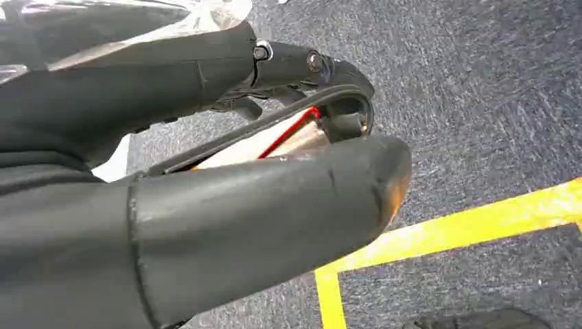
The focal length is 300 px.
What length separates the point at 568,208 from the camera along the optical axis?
444mm

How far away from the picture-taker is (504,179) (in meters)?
0.504

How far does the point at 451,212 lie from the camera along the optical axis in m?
0.542

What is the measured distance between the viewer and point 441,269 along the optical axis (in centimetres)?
53.0

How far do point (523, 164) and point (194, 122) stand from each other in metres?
1.029

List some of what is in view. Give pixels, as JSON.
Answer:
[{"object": "red-edged card", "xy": [274, 140]}]

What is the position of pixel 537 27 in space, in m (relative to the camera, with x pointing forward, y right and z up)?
(0.526, 0.437, 0.252)

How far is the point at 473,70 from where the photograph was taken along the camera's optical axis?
577 mm

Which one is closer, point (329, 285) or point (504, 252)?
point (504, 252)

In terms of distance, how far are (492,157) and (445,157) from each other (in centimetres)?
7.8

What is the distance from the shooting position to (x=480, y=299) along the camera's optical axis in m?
0.484

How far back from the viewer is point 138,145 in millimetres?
1384

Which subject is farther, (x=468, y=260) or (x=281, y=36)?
(x=281, y=36)

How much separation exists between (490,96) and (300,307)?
60.2 cm

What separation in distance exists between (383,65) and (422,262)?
45.1 cm

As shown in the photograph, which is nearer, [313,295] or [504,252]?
[504,252]

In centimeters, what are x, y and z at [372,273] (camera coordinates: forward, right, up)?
(60.5, 15.7, -22.1)

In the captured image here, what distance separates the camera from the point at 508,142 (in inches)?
20.17
